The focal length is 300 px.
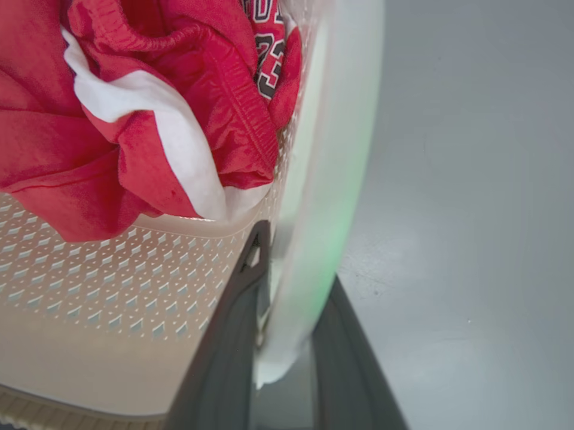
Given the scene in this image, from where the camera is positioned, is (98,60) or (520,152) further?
(520,152)

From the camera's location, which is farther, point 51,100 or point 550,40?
point 550,40

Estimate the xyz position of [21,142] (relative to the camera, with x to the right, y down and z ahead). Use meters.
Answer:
(-0.144, -0.040, 0.152)

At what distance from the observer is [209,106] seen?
0.176m

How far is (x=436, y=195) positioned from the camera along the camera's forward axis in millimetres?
325

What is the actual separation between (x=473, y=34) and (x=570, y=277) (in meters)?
0.260

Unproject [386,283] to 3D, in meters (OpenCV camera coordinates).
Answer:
(0.099, 0.068, 0.299)

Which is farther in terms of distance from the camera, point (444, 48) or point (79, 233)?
point (444, 48)

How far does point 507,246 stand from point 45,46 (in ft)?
1.332

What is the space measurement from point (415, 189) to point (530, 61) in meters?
0.154

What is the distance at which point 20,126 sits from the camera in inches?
5.89

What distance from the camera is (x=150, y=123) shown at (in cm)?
15.6

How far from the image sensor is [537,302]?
0.301 meters

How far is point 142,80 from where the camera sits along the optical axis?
0.151 m

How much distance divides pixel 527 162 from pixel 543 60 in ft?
0.318

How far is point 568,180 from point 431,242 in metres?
0.162

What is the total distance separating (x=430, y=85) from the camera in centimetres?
29.0

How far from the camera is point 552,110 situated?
283 millimetres

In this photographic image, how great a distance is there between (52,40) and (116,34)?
0.132 ft

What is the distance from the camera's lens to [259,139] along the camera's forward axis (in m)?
0.182

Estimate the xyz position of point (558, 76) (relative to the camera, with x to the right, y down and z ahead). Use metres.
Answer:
(0.255, -0.130, 0.272)
